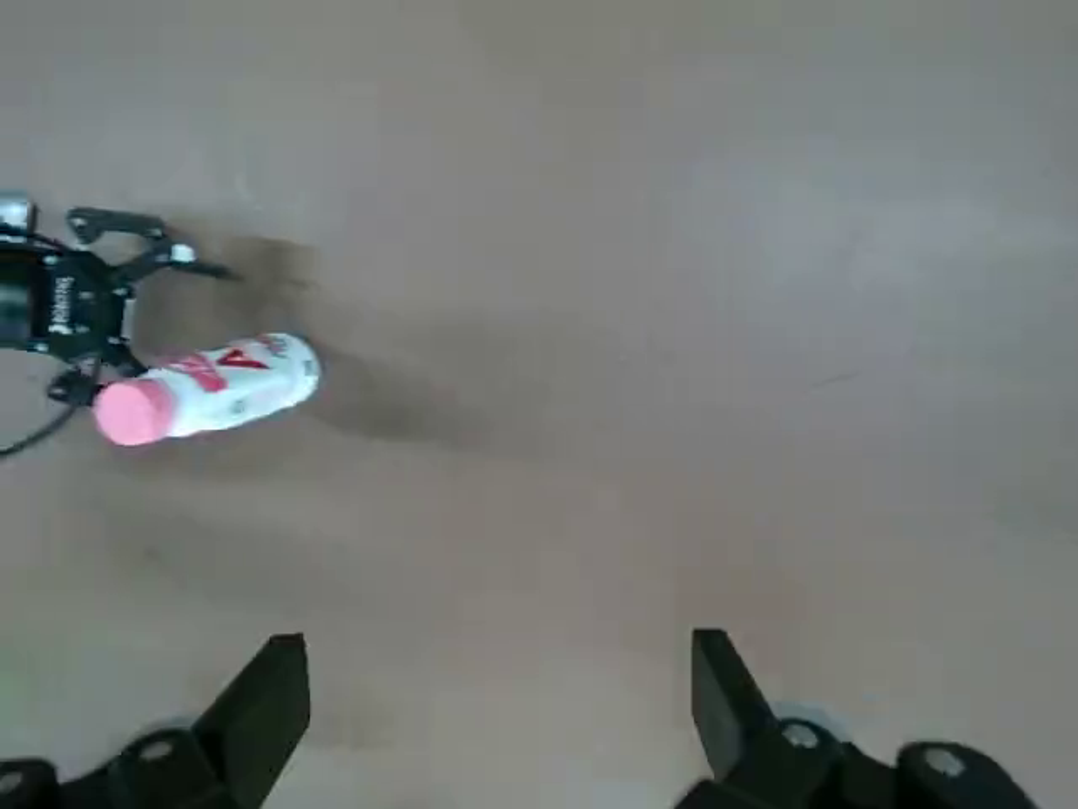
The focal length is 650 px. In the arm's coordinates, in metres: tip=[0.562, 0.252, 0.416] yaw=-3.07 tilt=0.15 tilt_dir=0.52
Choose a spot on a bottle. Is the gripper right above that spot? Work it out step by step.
Bottle: at (223, 388)
Spot straight below the gripper: (596, 385)
Offset right in the image ≈ -0.238 m
Offset up in the image ≈ 0.018 m
Image right, in the arm's axes = (cos(yaw), sin(yaw)) = (cos(-3.07), sin(-3.07)) = (-0.997, -0.072)
Image up, in the arm's axes = (-sin(yaw), cos(yaw)) = (0.072, -0.997)
Move = offset right × image right + offset up × image up = -0.238 × (-0.997, -0.072) + 0.018 × (0.072, -0.997) = (0.239, -0.001) m
Goal = tip + move = (0.562, 0.252) + (0.239, -0.001) = (0.801, 0.251) m
Length of the move = √(0.239² + (-0.001)²) = 0.239 m
Lined up (within 0.02 m)? 0.239 ≥ 0.02, so no
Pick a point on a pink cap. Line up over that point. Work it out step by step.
Pink cap: at (132, 412)
Spot straight below the gripper: (596, 385)
Offset right in the image ≈ -0.258 m
Offset up in the image ≈ 0.013 m (measured parallel to the ground, though from here the point appears below the landing spot)
Image right, in the arm's axes = (cos(yaw), sin(yaw)) = (cos(-3.07), sin(-3.07)) = (-0.997, -0.072)
Image up, in the arm's axes = (-sin(yaw), cos(yaw)) = (0.072, -0.997)
Move = offset right × image right + offset up × image up = -0.258 × (-0.997, -0.072) + 0.013 × (0.072, -0.997) = (0.258, 0.006) m
Goal = tip + move = (0.562, 0.252) + (0.258, 0.006) = (0.820, 0.258) m
Length of the move = √(0.258² + 0.006²) = 0.258 m
Lined up already (within 0.02 m)? 0.258 ≥ 0.02, so no
